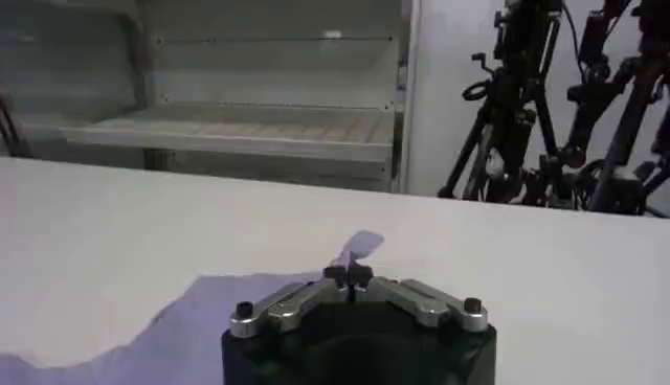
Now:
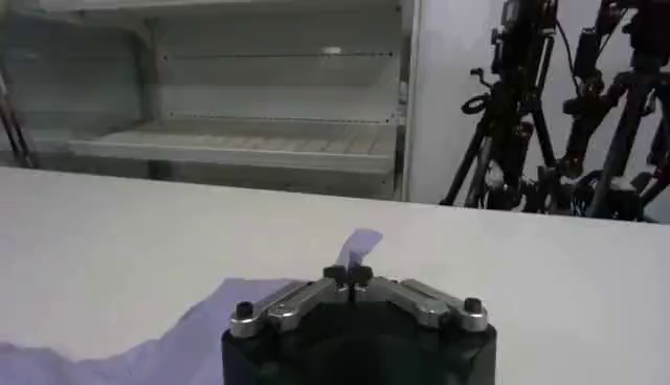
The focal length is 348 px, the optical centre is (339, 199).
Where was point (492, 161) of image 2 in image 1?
[493, 149]
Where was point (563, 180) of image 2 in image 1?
[565, 169]
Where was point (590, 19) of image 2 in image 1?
[598, 3]
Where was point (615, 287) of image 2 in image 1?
[617, 287]
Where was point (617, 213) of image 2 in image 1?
[618, 203]
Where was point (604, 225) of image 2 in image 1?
[607, 220]
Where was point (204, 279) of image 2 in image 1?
[186, 278]
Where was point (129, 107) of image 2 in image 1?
[122, 92]
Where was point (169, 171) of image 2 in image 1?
[164, 159]
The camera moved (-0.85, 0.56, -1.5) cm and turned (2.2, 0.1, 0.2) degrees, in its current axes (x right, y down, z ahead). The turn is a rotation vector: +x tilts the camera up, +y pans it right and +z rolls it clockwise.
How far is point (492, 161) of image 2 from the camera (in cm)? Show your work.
Same point in image 1: (493, 149)
Lens distortion: small
Without the rotation = (493, 149) rotated by (-2.2, -0.1, -0.2) degrees = (491, 162)
Disparity in x = 491 - 492 = -1 px, too small to triangulate
Depth by eye: about 80.6 cm
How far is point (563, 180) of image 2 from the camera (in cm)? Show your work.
Same point in image 1: (565, 169)
Lens distortion: small
Without the rotation = (565, 169) rotated by (-2.2, -0.1, -0.2) degrees = (563, 182)
Disparity in y = 182 - 180 = 2 px, too small to triangulate
Depth by eye: about 82.9 cm
